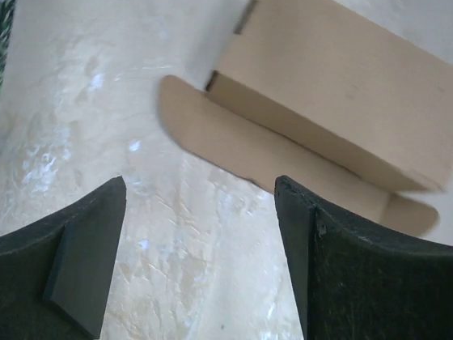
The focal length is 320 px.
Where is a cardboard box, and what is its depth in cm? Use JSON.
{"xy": [315, 73], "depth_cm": 21.7}
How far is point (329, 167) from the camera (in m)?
0.266
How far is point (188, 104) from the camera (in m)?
0.261
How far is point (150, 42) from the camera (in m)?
0.264
